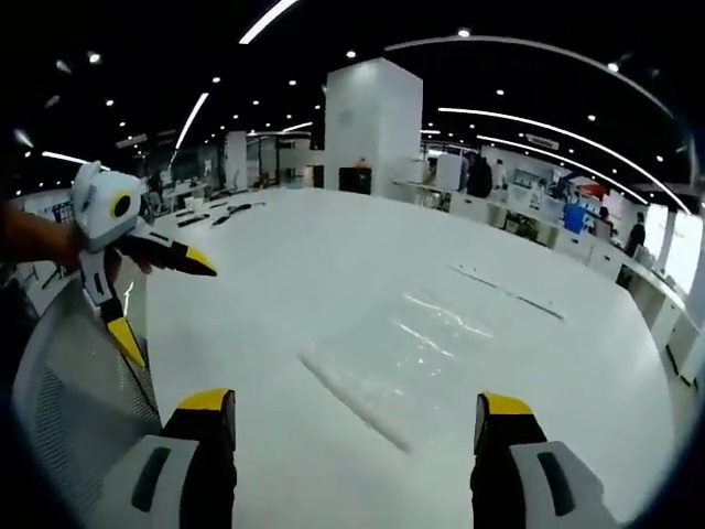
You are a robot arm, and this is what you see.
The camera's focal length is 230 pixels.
Question: What's the distance to point [159, 277] from the camera position?
Answer: 40.6 centimeters

Question: So how far away from us is point [530, 166] in this picture?
Answer: 378.8 centimeters

Question: Give me the difference in range between point [269, 215] and point [343, 402], the first being farther.
Answer: 66.9 centimeters

